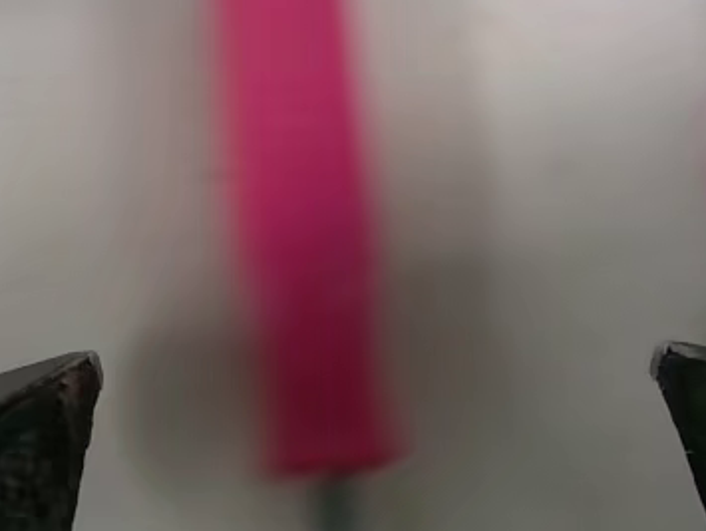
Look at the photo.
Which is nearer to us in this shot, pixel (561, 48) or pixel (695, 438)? pixel (695, 438)
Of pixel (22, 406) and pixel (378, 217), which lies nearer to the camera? pixel (22, 406)
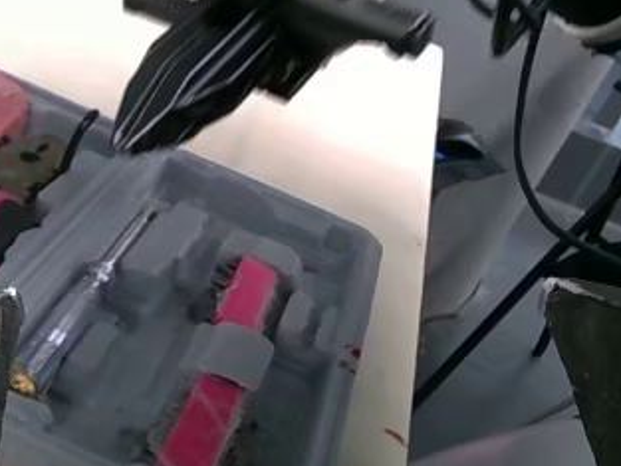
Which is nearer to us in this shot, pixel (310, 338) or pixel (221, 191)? pixel (310, 338)
